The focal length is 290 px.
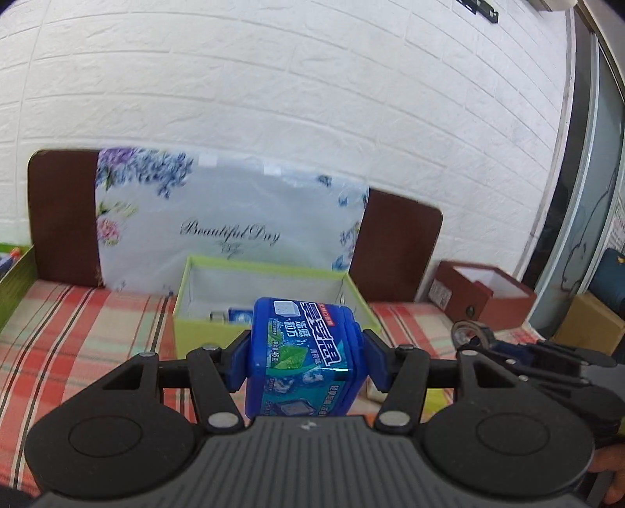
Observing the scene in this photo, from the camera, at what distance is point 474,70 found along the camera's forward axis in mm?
479

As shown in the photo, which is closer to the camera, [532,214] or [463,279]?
[463,279]

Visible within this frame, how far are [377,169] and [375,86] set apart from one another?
164mm

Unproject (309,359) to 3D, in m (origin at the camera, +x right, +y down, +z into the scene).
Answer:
(0.001, 0.042, 0.125)

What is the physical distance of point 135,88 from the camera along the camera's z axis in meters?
0.344

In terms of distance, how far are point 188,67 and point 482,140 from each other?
0.654 metres

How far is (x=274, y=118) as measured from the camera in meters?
0.439

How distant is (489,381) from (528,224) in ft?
3.204

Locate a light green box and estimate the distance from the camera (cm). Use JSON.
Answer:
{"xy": [203, 313], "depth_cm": 47.2}

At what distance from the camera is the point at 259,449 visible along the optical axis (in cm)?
5.1

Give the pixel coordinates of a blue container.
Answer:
(303, 356)

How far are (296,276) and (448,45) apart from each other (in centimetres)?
59.5

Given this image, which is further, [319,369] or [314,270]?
[314,270]

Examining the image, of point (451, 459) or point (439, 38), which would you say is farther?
point (439, 38)

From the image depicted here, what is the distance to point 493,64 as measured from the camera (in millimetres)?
480

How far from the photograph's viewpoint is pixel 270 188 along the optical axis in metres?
0.470

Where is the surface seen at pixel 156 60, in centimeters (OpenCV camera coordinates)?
(-24.3, -32.7, 33.3)

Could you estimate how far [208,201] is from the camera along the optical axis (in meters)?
0.448

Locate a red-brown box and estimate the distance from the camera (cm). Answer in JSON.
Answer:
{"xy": [484, 301], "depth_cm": 53.7}

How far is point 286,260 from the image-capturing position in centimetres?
53.7
